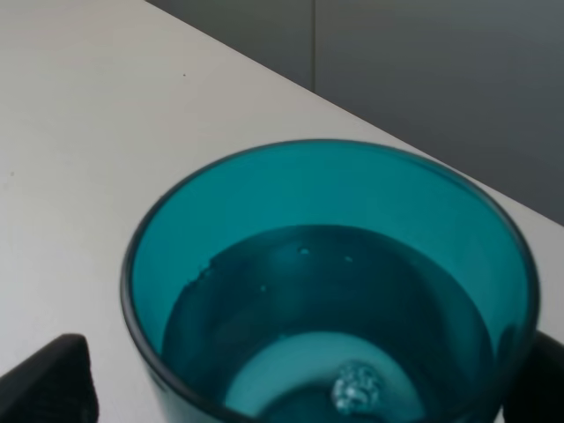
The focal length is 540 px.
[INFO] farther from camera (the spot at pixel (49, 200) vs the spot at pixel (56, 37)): the spot at pixel (56, 37)
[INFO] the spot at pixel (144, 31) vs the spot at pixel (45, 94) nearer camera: the spot at pixel (45, 94)
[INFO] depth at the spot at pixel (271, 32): 50 cm
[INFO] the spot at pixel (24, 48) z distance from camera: 39 cm
